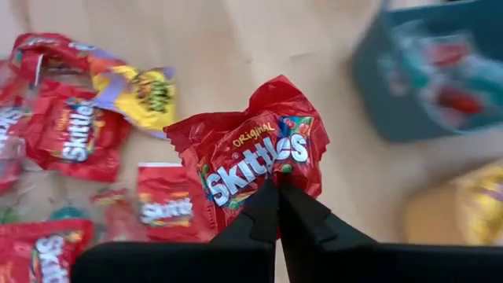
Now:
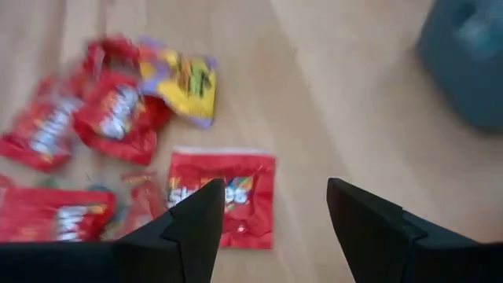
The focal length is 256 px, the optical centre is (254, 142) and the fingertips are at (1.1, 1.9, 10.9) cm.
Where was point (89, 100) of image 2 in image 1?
[39, 120]
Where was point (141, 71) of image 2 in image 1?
[94, 84]
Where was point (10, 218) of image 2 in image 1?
out of view
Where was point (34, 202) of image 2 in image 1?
[5, 239]
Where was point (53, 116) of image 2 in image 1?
out of view
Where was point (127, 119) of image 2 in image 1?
[88, 139]
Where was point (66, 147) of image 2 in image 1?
[14, 170]
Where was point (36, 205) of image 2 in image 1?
[7, 242]
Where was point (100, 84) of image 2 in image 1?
[45, 97]
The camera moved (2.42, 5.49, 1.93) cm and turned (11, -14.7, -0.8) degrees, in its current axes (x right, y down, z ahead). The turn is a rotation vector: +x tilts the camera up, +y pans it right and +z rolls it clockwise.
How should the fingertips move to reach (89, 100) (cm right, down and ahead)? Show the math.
Same point in image 1: (39, 120)
Lens distortion: small
Without the rotation = (39, 120) rotated by (-11, 14.7, 0.8) degrees = (133, 167)
Disparity in y = 167 - 100 = 67 px
Pixels from centre = 167 - 142 = 25 px
Depth = (focal length * move down - pixels from centre * move ahead) / disparity = (256 * 5.49 - 25 * 1.93) / 67 = (1405.44 - 48.25) / 67 = 1357.19 / 67 = 20.3 cm
Right of the camera = (x - centre x) * depth / focal length = (89 - 254) * 20.3 / 256 = -13.1 cm
Down from the camera = (y - centre y) * depth / focal length = (100 - 142) * 20.3 / 256 = -3.3 cm
Offset = (right, down, depth) - fingertips = (-13.1, -3.3, 20.3) - (1.1, 1.9, 10.9) = (-14.2, -5.2, 9.4) cm
Between the fingers? no
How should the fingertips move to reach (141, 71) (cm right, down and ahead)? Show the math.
Same point in image 1: (94, 84)
Lens distortion: small
Without the rotation = (94, 84) rotated by (-11, 14.7, 0.8) degrees = (177, 136)
Disparity in y = 136 - 71 = 65 px
Pixels from centre = 136 - 142 = -6 px
Depth = (focal length * move down - pixels from centre * move ahead) / disparity = (256 * 5.49 - (-6) * 1.93) / 65 = (1405.44 - (-11.58)) / 65 = 1417.02 / 65 = 21.8 cm
Right of the camera ≈ -9.7 cm
Down from the camera ≈ -6.2 cm
Offset = (right, down, depth) - fingertips = (-9.7, -6.2, 21.8) - (1.1, 1.9, 10.9) = (-10.8, -8.1, 10.9) cm
Between the fingers? no
